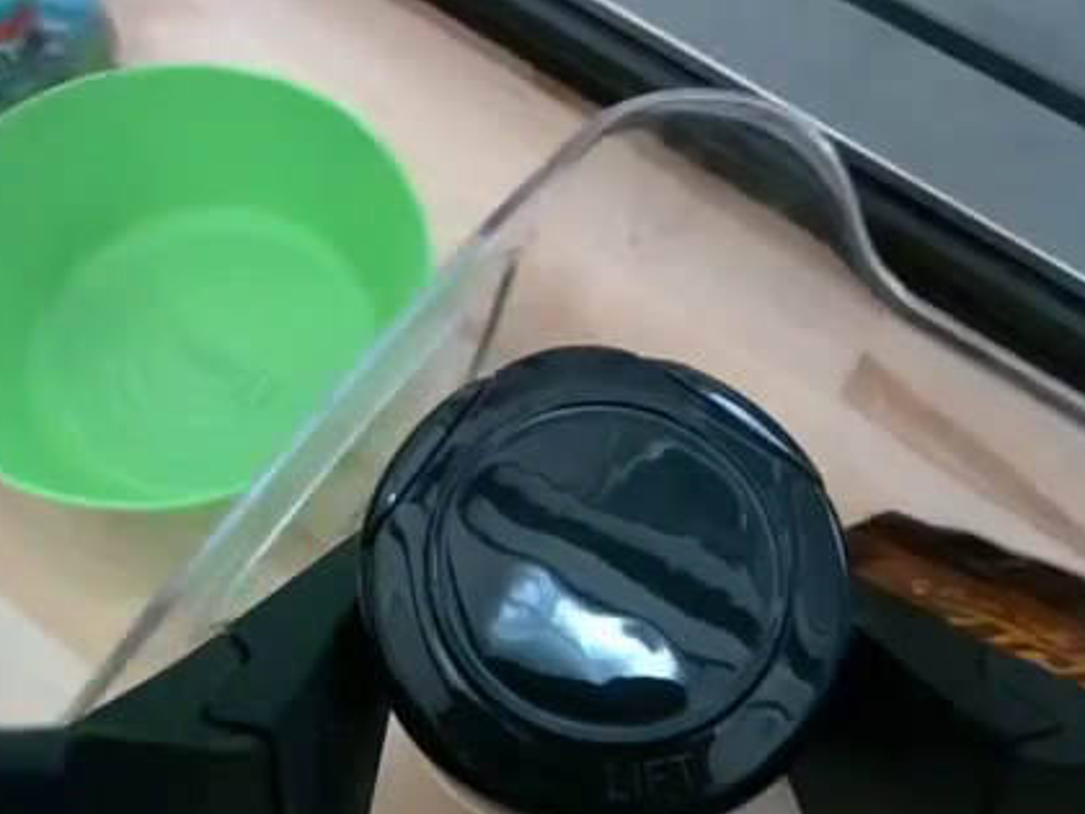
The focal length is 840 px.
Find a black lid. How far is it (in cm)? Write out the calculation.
Position in the image: (605, 572)
Opposite edges: (384, 481), (821, 699)
Size in the image = √((821 − 384)² + (699 − 481)²) = 488 px
Physical size ≈ 4.3 cm
Distance from the camera = focal length × physical size ÷ size in the image = 840 × 4.3 ÷ 488 = 7.4 cm
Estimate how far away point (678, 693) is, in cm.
7.1
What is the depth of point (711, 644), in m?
0.072
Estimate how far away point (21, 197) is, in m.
0.209
